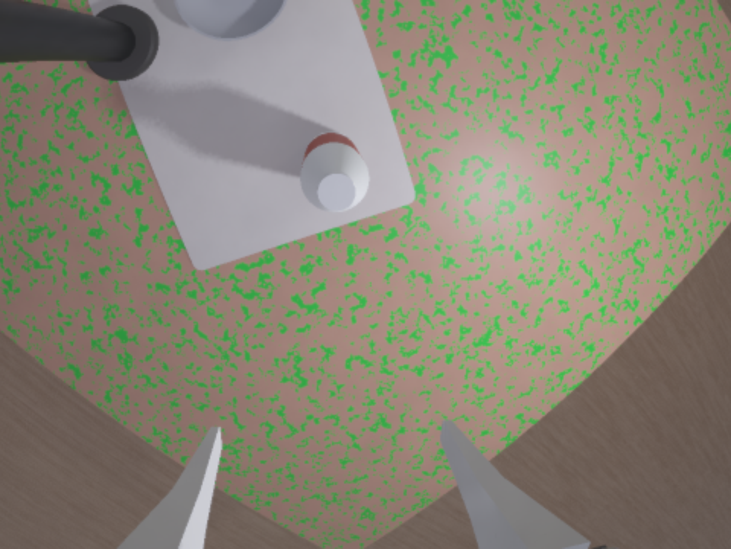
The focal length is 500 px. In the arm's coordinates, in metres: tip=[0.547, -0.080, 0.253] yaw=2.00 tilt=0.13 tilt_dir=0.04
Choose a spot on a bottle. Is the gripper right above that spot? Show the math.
Bottle: at (335, 182)
Going straight down, the gripper lands at: (324, 200)
Offset right in the image ~ 0.009 m
Offset up in the image ~ 0.016 m
Image right, in the arm's axes = (cos(yaw), sin(yaw)) = (cos(2.00), sin(2.00)) = (-0.416, 0.909)
Image up, in the arm's axes = (-sin(yaw), cos(yaw)) = (-0.909, -0.416)
Move = offset right * image right + offset up * image up = 0.009 * (-0.416, 0.909) + 0.016 * (-0.909, -0.416) = (-0.018, 0.002) m
New position = tip + move = (0.547, -0.080) + (-0.018, 0.002) = (0.529, -0.078) m
Length of the move = sqrt((-0.018)**2 + 0.002**2) = 0.018 m
Lined up (within 0.02 m)? 0.018 < 0.02, so yes
